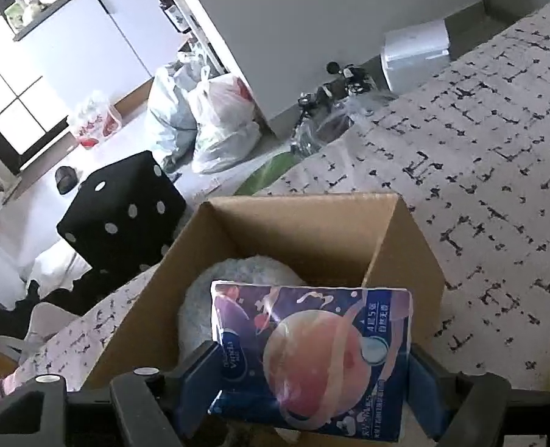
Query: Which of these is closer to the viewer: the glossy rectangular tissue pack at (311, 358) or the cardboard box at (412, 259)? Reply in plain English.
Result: The nearer one is the glossy rectangular tissue pack.
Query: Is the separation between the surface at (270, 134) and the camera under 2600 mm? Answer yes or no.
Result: Yes.
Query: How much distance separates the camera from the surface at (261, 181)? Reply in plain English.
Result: I'd say 1288 mm.
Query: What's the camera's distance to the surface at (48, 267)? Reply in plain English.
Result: About 1565 mm from the camera.
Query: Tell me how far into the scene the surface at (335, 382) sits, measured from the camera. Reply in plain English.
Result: Maybe 122 mm.
